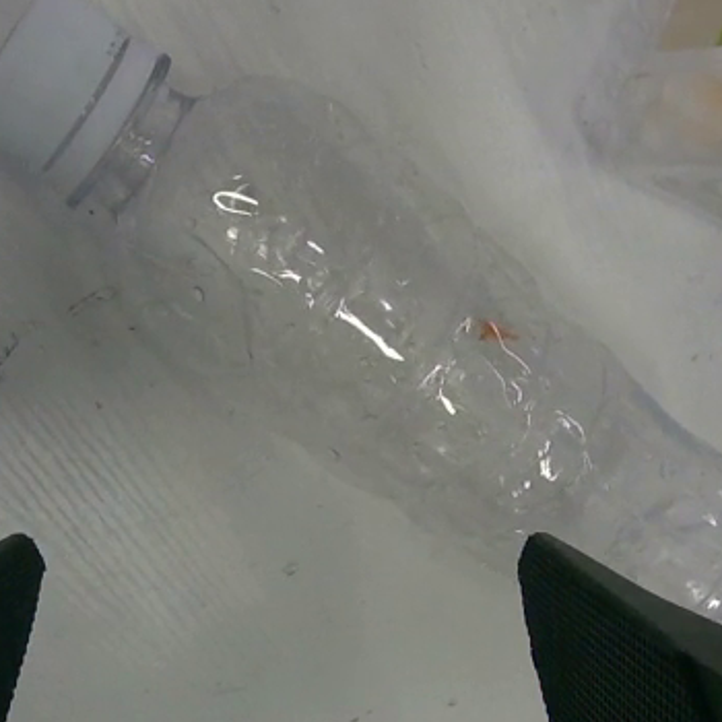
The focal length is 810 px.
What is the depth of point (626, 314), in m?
0.239
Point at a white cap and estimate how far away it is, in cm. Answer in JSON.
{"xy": [67, 77], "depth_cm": 13.0}
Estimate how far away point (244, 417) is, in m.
0.212
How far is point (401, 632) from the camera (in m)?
0.256
